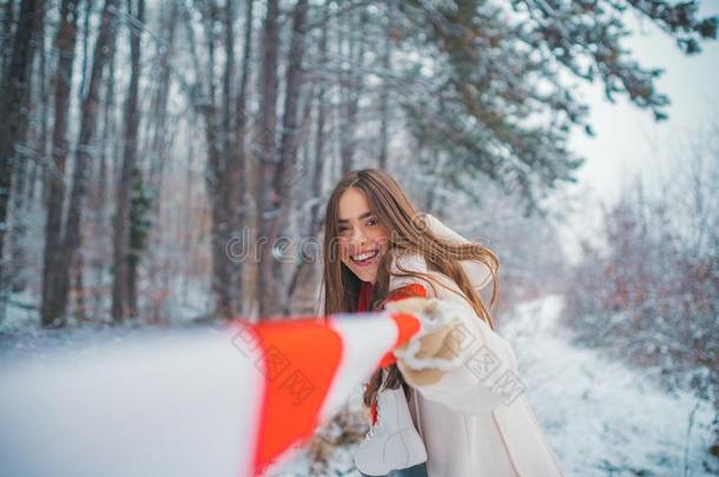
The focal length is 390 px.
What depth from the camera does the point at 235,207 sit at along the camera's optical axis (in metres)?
5.97

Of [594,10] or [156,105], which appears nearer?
[594,10]

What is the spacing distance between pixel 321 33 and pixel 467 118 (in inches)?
268

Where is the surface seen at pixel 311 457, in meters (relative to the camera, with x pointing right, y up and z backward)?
(-0.46, -2.11, -3.74)

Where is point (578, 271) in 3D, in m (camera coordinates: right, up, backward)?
(6.85, -1.03, -12.17)

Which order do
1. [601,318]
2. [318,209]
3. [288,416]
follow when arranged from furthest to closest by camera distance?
[601,318] → [318,209] → [288,416]

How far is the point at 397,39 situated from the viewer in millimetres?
5922

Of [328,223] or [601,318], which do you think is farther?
[601,318]

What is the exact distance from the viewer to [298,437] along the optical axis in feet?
2.91

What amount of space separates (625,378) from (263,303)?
21.6 ft

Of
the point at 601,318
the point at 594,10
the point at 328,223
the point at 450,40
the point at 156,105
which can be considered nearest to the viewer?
the point at 328,223

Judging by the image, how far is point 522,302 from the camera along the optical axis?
13.2 metres

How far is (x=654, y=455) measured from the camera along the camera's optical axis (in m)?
4.18

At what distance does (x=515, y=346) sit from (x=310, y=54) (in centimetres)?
597

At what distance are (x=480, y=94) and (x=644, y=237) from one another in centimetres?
642

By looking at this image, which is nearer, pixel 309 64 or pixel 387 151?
pixel 309 64

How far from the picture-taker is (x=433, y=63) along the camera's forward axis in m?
8.38

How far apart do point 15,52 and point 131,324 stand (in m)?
5.23

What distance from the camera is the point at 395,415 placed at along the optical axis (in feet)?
4.94

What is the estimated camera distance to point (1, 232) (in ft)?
16.1

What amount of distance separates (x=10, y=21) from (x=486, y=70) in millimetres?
5164

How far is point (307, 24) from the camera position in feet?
18.8

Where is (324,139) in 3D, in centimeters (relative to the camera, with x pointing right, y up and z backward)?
(-88, 251, -986)
